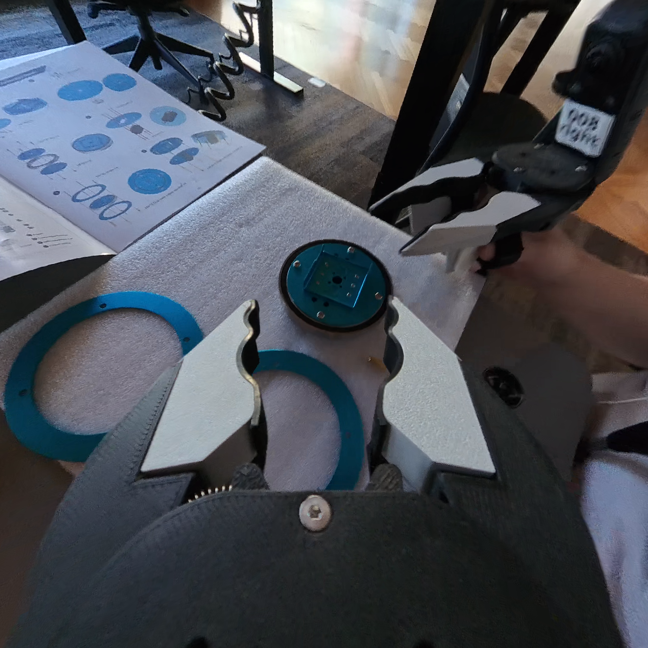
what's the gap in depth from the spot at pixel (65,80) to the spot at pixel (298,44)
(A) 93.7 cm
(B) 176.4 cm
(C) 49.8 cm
B
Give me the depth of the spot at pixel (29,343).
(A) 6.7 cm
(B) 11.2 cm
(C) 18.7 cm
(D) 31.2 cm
C
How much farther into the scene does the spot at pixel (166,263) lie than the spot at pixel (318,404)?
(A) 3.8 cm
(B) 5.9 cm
A
